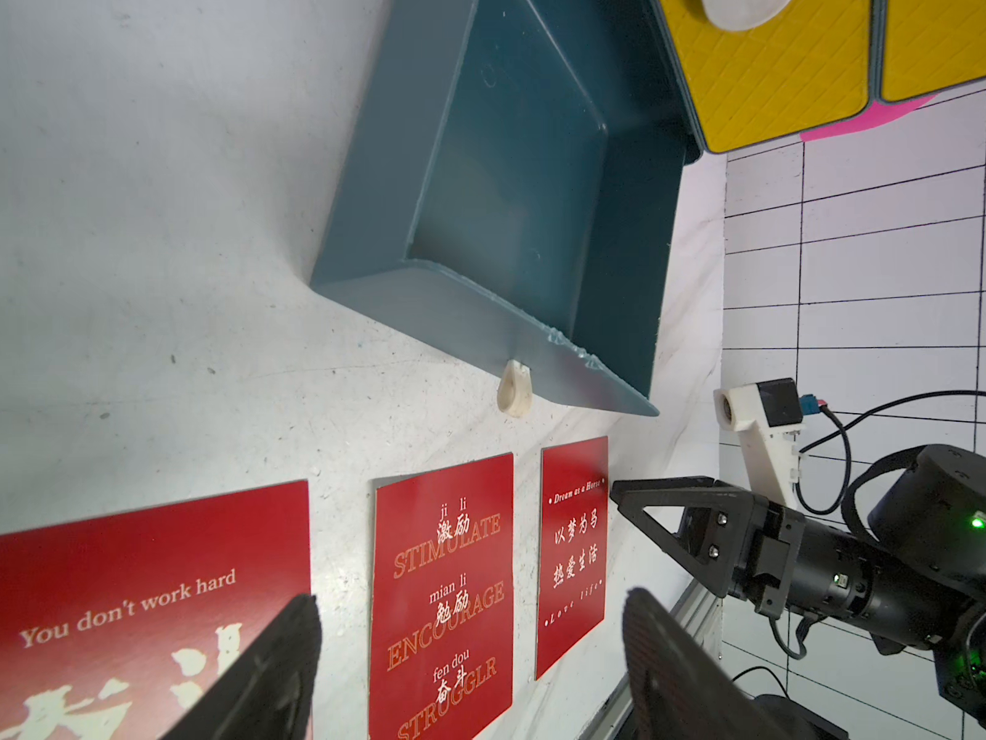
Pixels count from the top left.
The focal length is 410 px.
- Fingertips to the red postcard near [439, 692], what's the distance? Answer in inches.
- The gap is 5.8 inches.
